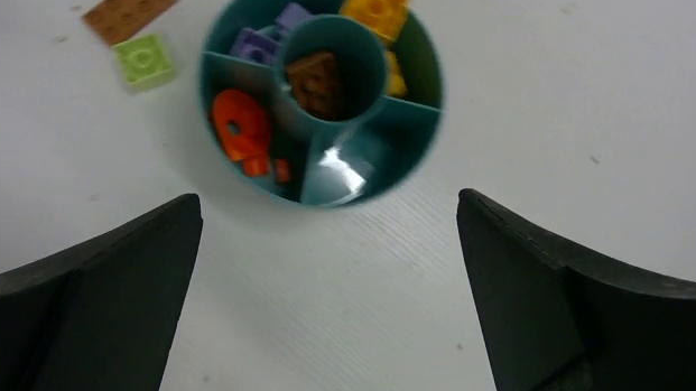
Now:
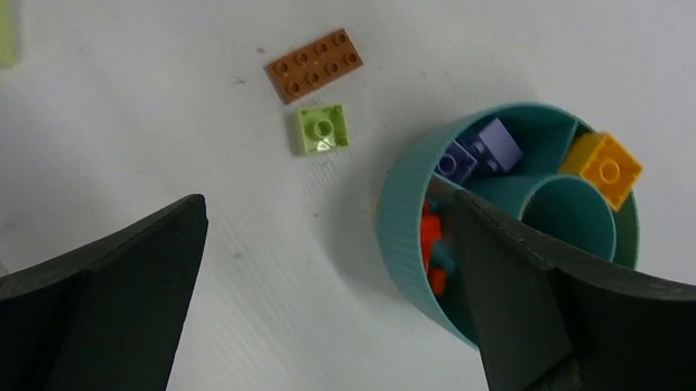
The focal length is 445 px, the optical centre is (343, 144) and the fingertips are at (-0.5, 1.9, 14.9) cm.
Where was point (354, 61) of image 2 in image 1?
out of view
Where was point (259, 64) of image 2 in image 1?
[77, 20]
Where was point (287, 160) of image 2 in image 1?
[124, 99]
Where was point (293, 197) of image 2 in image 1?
[137, 132]
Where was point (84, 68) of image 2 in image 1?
out of view
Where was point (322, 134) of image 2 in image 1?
[143, 63]
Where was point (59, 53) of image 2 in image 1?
out of view
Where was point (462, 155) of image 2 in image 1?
[265, 42]
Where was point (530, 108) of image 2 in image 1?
out of view
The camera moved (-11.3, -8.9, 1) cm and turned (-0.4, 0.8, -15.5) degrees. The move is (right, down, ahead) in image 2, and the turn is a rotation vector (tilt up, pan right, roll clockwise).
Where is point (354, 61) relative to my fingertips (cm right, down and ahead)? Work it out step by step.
Match in image 1: out of view, so can't triangulate
Estimated depth ≈ 32.1 cm
Right of the camera = (x - centre x) × depth / focal length = (354 - 343) × 32.1 / 445 = 0.8 cm
Down from the camera = (y - centre y) × depth / focal length = (61 - 144) × 32.1 / 445 = -6.0 cm
Offset = (right, down, depth) - fingertips = (0.8, -6.0, 32.1) - (-0.5, 1.9, 14.9) = (1.3, -7.9, 17.2) cm
Between the fingers? no
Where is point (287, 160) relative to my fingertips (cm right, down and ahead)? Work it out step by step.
Match in image 1: (124, 99)
Lens distortion: small
Corrected for the turn = (124, 99) rotated by (0.4, -0.8, 15.5) degrees = (137, 37)
Shift in x = 137 - 287 = -150 px
Pixels from centre = 137 - 343 = -206 px
Depth = (focal length × move right - pixels from centre × move ahead) / shift = (445 × (-11.3) - (-206) × 1) / (-150) = (-5028.5 - (-206)) / (-150) = -4822.5 / (-150) = 32.1 cm
Right of the camera = (x - centre x) × depth / focal length = (287 - 343) × 32.1 / 445 = -4.0 cm
Down from the camera = (y - centre y) × depth / focal length = (160 - 144) × 32.1 / 445 = 1.2 cm
Offset = (right, down, depth) - fingertips = (-4.0, 1.2, 32.1) - (-0.5, 1.9, 14.9) = (-3.5, -0.7, 17.2) cm
Between the fingers? no
